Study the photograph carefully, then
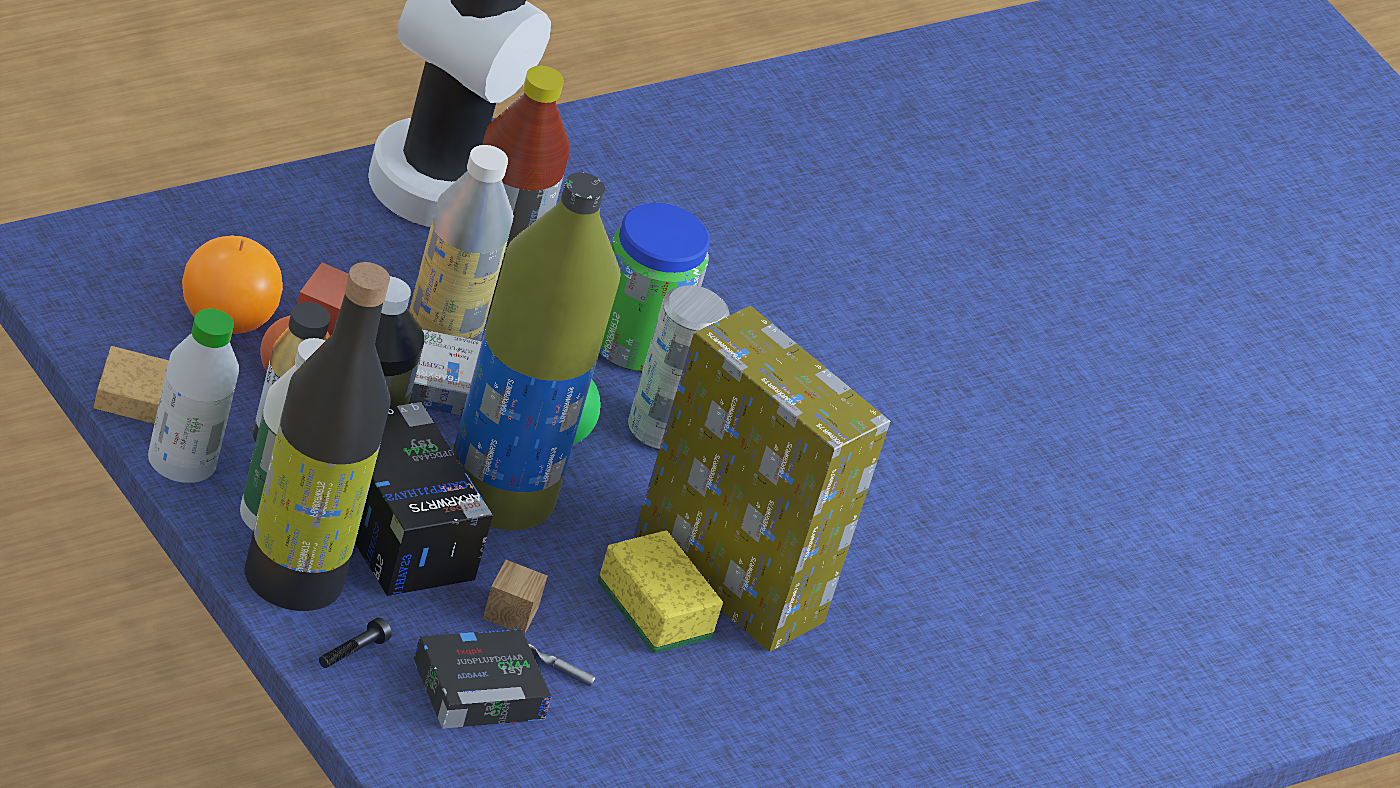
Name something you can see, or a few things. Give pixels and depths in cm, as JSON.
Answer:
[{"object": "box", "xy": [482, 678], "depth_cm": 459.1}, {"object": "bolt", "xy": [372, 634], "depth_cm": 461.8}]

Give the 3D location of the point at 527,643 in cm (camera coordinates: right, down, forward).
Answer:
(-12.9, 18.7, 463.1)

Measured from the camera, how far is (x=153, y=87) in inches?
237.93

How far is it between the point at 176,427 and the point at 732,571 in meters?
0.437

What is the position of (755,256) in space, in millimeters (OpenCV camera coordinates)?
(46, -113, 5083)

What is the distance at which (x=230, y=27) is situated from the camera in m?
6.142

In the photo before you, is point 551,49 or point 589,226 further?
point 551,49

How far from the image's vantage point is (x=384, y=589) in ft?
15.337

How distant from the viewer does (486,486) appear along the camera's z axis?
15.538 feet

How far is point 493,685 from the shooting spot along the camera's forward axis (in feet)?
15.052

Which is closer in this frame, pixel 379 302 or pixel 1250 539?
pixel 379 302

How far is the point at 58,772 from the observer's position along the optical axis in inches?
209.01

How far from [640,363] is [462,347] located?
5.89 inches

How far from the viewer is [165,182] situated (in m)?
5.938

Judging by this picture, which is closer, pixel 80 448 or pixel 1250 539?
pixel 1250 539

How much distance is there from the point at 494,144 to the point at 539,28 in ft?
0.406

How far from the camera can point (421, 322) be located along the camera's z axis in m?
4.891

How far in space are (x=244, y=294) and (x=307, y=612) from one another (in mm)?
303
